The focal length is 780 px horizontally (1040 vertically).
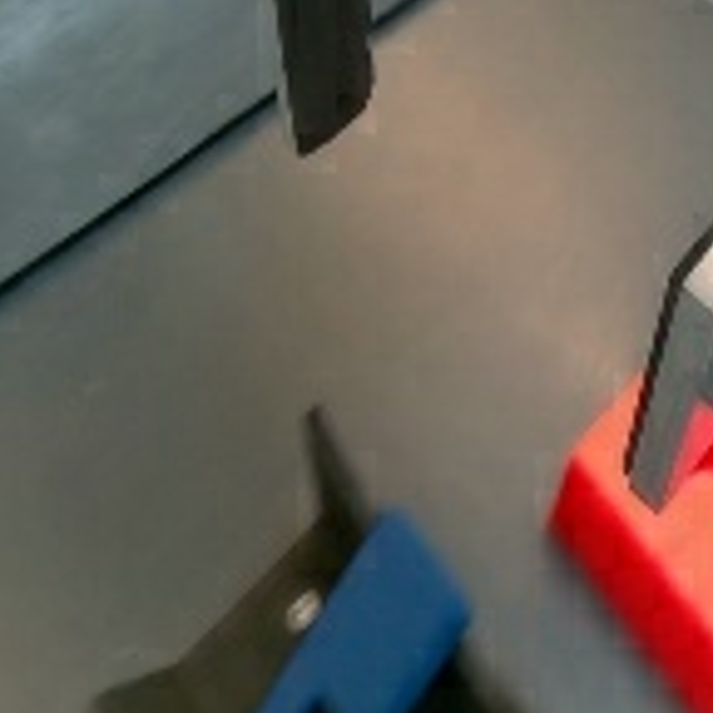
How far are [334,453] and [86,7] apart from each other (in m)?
0.228

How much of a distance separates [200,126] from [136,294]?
0.255 ft

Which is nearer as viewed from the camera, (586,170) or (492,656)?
(492,656)

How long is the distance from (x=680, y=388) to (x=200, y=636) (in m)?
0.252

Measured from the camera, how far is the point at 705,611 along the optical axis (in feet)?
0.860

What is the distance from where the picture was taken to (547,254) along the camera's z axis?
390 mm

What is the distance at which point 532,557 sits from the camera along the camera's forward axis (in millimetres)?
325

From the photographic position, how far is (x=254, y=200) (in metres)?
0.410

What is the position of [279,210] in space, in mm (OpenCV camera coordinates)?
(-38, -56, 407)

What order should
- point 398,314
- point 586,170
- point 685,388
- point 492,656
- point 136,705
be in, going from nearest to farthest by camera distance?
point 685,388
point 136,705
point 492,656
point 398,314
point 586,170

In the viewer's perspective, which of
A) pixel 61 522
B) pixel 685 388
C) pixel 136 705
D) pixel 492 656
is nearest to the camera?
pixel 685 388

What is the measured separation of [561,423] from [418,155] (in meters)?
0.139

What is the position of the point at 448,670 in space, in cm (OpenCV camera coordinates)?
(3.2, 8.2, 26.2)

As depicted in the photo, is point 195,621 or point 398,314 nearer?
point 195,621

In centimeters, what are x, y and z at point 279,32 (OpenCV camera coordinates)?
(-1.3, -4.4, 14.3)

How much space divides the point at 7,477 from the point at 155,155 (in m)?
0.139

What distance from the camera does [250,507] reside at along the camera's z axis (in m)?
0.341

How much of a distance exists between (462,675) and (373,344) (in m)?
0.149

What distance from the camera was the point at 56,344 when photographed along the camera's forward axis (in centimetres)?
37.9

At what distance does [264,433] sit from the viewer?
35.5 centimetres

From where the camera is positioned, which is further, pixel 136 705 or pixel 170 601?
pixel 170 601

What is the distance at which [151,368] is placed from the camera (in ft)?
1.219

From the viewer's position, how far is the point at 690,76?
0.439 meters
